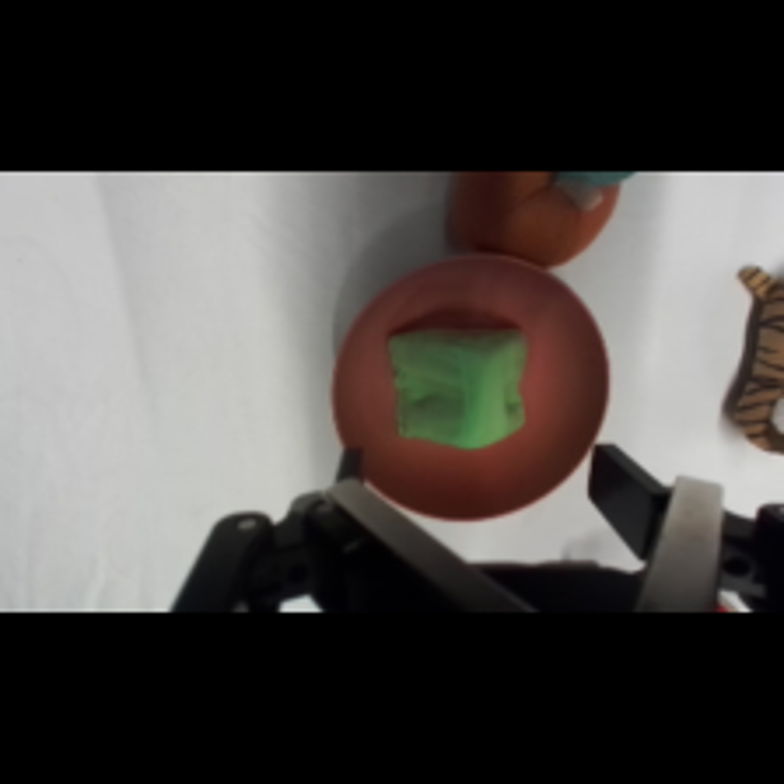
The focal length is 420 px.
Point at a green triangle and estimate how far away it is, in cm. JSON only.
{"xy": [460, 390], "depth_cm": 28.8}
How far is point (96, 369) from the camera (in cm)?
31.3
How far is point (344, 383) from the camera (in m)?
0.27
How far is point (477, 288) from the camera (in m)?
0.29
